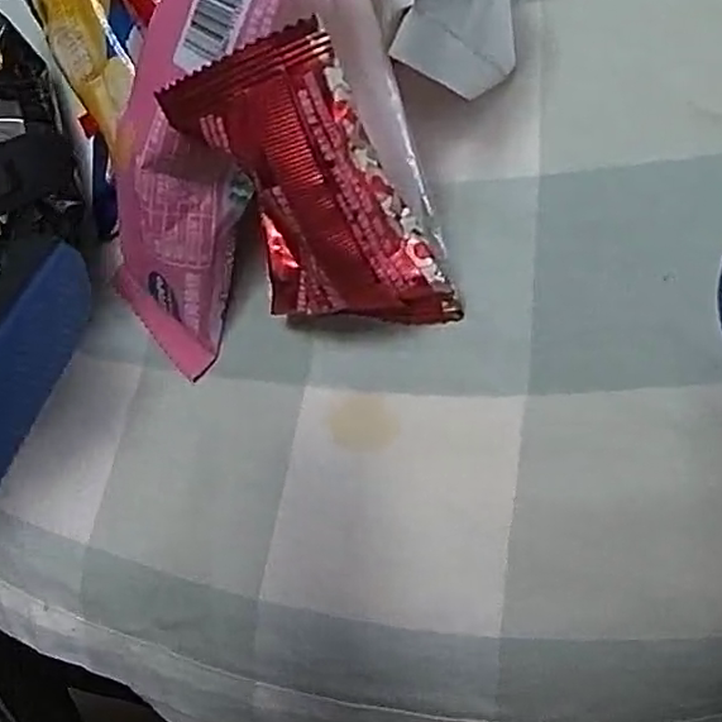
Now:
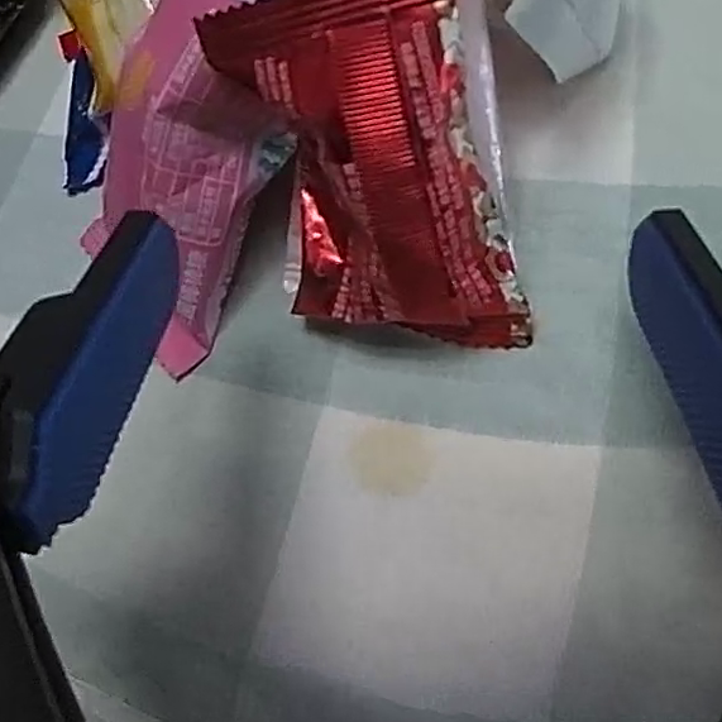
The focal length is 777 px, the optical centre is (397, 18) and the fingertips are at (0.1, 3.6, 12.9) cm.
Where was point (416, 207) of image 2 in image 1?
[332, 214]
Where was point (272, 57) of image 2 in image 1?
[211, 114]
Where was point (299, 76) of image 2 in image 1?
[231, 126]
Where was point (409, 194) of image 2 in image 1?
[324, 205]
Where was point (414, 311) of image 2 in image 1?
[353, 299]
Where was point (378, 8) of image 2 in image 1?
[277, 67]
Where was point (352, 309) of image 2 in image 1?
[310, 303]
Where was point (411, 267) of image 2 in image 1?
[341, 263]
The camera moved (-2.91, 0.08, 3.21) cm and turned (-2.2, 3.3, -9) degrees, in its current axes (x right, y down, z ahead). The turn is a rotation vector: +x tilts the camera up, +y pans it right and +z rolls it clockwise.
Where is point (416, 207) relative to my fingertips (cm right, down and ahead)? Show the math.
Same point in image 1: (332, 214)
Lens distortion: small
Without the rotation = (332, 214) rotated by (2.2, -3.3, 9) degrees = (260, 168)
Shift in x = 260 - 416 = -156 px
Pixels from centre = 260 - 397 = -137 px
Depth = (focal length × move right - pixels from centre × move ahead) / shift = (777 × (-2.91) - (-137) × 3.21) / (-156) = (-2261.07 - (-439.77)) / (-156) = -1821.3 / (-156) = 11.7 cm
Right of the camera = (x - centre x) × depth / focal length = (416 - 397) × 11.7 / 777 = 0.3 cm
Down from the camera = (y - centre y) × depth / focal length = (207 - 18) × 11.7 / 777 = 2.8 cm
From the fingertips = (right, down, depth) - fingertips = (0.3, 2.8, 11.7) - (0.1, 3.6, 12.9) = (0.2, -0.8, -1.2) cm
Would closing now pinch that exact spot? maybe
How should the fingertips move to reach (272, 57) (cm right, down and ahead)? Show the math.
Same point in image 1: (211, 114)
Lens distortion: small
Without the rotation = (211, 114) rotated by (2.2, -3.3, 9) degrees = (153, 51)
Shift in x = 153 - 272 = -119 px
Pixels from centre = 153 - 397 = -244 px
Depth = (focal length × move right - pixels from centre × move ahead) / shift = (777 × (-2.91) - (-244) × 3.21) / (-119) = (-2261.07 - (-783.24)) / (-119) = -1477.83 / (-119) = 12.4 cm
Right of the camera = (x - centre x) × depth / focal length = (272 - 397) × 12.4 / 777 = -2.0 cm
Down from the camera = (y - centre y) × depth / focal length = (57 - 18) × 12.4 / 777 = 0.6 cm
From the fingertips = (right, down, depth) - fingertips = (-2.0, 0.6, 12.4) - (0.1, 3.6, 12.9) = (-2.1, -3.0, -0.5) cm
Would closing now pinch that exact spot? no
